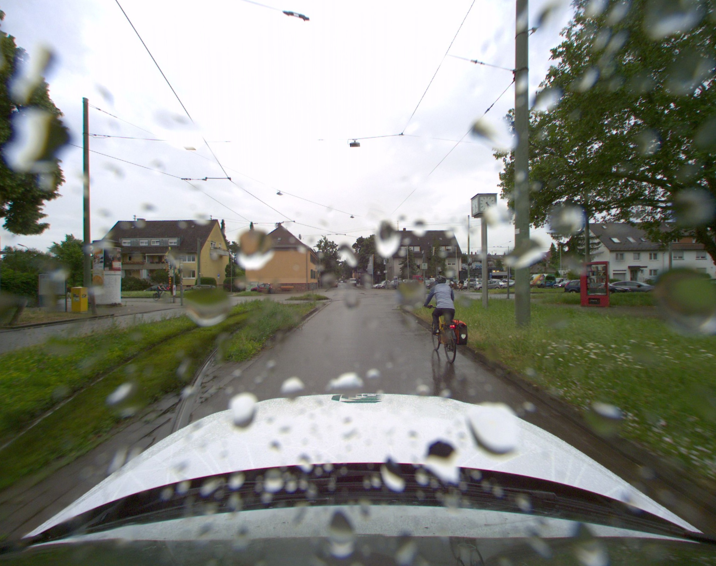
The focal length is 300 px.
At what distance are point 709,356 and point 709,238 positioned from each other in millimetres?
25377

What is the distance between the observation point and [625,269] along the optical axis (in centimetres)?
5278

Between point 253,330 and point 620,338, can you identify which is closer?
point 620,338

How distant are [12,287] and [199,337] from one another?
17651 mm

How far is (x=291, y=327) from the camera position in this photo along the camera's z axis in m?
9.68

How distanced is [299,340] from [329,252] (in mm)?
66456

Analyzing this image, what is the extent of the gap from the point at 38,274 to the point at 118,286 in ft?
15.1

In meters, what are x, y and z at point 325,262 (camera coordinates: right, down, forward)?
(-8.02, -4.92, 73.41)

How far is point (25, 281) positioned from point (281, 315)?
19521 millimetres

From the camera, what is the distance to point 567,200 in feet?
56.6

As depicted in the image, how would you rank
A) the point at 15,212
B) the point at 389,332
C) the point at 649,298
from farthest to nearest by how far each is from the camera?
the point at 649,298, the point at 15,212, the point at 389,332

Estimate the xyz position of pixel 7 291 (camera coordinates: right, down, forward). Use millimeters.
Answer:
(-19581, 478, 16359)

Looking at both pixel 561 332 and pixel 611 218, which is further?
pixel 611 218

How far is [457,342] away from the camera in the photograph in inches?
212

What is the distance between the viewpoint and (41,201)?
13.3 metres

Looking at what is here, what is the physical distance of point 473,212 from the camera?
12476mm

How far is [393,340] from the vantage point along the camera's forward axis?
312 inches

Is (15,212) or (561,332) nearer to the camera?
(561,332)

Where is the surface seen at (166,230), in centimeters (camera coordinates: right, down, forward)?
(-3544, -951, 5455)

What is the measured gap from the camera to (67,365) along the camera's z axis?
4.87 meters

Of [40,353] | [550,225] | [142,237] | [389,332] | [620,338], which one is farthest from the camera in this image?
[142,237]

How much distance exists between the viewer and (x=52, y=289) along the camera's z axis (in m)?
15.3

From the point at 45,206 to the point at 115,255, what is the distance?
535 cm
